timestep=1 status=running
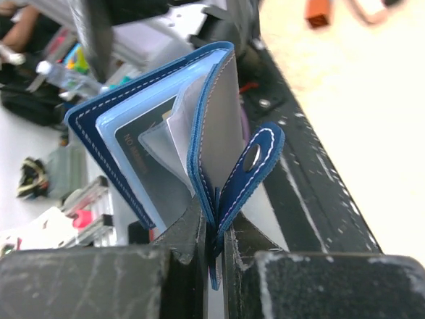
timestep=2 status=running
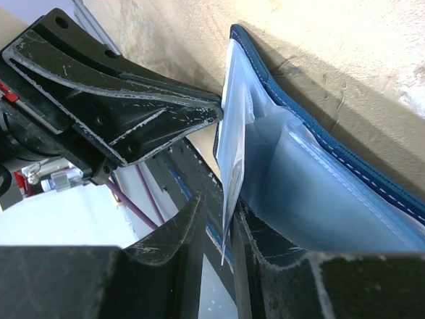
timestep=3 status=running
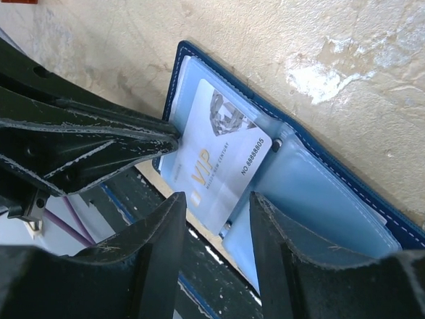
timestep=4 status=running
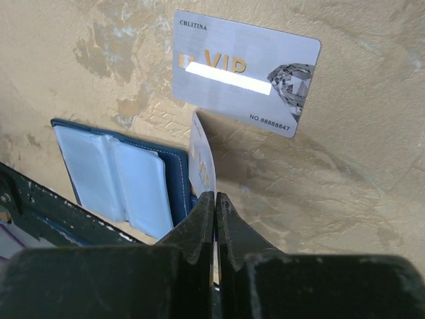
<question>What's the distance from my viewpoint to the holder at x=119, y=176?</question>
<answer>It's roughly 252 mm from the lens.</answer>
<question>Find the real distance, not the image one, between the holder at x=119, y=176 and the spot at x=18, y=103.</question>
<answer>~149 mm</answer>
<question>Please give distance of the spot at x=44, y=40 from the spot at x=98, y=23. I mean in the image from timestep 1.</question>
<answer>About 1610 mm, straight-line.</answer>
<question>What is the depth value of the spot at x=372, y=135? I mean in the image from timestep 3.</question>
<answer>Estimated at 109 mm.</answer>
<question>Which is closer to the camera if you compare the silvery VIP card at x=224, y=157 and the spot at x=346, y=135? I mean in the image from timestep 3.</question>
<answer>I'd say the spot at x=346, y=135.</answer>
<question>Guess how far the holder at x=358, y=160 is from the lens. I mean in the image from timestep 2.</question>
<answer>I'd say 113 mm.</answer>
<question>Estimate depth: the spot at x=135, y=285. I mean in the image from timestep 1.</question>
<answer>Looks like 32 mm.</answer>
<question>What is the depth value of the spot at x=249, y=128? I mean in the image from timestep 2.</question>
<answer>About 143 mm.</answer>
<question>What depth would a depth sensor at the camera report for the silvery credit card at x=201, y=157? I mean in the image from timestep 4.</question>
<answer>Close to 184 mm.</answer>
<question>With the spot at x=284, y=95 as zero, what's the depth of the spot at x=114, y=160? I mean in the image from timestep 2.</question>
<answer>The spot at x=114, y=160 is 71 mm farther back.</answer>
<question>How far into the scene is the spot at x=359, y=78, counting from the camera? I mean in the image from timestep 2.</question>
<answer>Estimated at 108 mm.</answer>
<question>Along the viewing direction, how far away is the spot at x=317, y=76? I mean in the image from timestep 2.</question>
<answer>I'd say 124 mm.</answer>
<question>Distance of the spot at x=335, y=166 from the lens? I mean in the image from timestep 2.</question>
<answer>Its depth is about 117 mm.</answer>
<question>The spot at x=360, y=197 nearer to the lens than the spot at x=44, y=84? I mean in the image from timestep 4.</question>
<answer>yes</answer>
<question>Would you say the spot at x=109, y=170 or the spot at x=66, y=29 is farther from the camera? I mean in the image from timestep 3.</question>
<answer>It's the spot at x=66, y=29.</answer>
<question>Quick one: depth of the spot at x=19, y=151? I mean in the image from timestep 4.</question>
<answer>About 352 mm from the camera.</answer>
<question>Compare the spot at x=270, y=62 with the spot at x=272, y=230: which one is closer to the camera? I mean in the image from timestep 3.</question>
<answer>The spot at x=272, y=230.</answer>
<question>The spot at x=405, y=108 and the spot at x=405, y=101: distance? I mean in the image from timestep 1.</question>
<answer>roughly 10 mm</answer>
